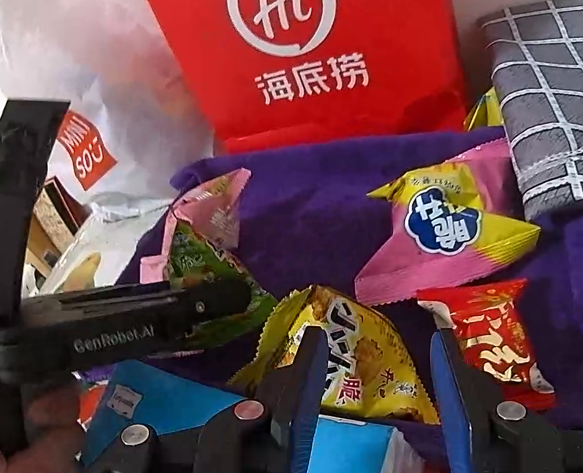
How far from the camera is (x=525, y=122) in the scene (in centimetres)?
19.0

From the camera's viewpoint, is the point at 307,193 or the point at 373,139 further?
the point at 307,193

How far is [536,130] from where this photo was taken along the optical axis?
18.0cm

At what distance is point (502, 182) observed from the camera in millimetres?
197

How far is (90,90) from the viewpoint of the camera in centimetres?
30.5

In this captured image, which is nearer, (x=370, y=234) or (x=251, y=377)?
(x=251, y=377)

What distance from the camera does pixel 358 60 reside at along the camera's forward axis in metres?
0.25

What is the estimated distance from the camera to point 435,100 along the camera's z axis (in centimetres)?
25.1

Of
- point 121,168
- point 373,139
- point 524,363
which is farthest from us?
point 121,168

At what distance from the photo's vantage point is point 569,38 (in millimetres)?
217

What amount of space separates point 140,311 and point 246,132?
237mm

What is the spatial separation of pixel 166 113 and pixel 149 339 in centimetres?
27.6

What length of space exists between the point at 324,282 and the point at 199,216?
9.6 centimetres

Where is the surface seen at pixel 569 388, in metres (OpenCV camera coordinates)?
(0.113, 0.066, 0.119)

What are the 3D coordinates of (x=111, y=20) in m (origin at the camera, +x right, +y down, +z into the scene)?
(-0.190, -0.206, 0.303)

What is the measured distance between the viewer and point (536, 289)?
16.9 centimetres

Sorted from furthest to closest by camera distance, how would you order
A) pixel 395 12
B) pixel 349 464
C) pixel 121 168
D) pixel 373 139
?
1. pixel 121 168
2. pixel 373 139
3. pixel 395 12
4. pixel 349 464

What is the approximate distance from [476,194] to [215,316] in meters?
0.15

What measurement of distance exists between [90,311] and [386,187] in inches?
6.91

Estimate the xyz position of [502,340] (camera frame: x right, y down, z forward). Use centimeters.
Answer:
(8.7, 4.5, 13.9)

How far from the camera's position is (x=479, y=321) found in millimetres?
147

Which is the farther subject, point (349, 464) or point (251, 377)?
point (251, 377)

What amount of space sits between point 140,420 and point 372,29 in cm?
26.4
